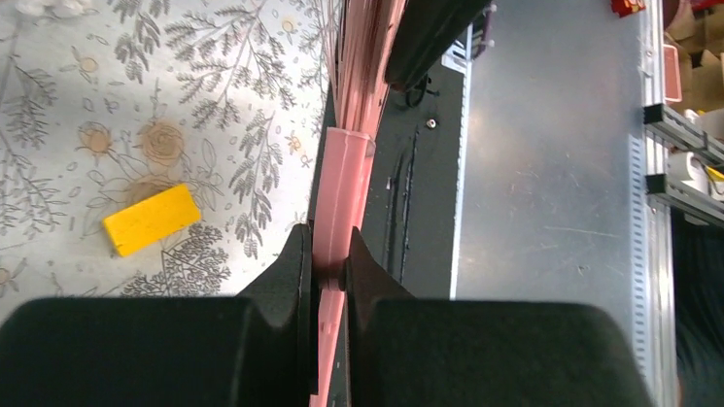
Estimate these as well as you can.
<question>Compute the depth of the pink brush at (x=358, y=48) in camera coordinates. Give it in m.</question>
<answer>0.109 meters</answer>
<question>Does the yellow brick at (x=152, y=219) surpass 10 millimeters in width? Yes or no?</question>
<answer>yes</answer>
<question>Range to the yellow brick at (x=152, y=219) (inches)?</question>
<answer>9.7 inches</answer>
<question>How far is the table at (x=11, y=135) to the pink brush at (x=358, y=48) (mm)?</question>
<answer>230 millimeters</answer>
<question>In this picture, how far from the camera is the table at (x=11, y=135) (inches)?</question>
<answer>9.3 inches</answer>
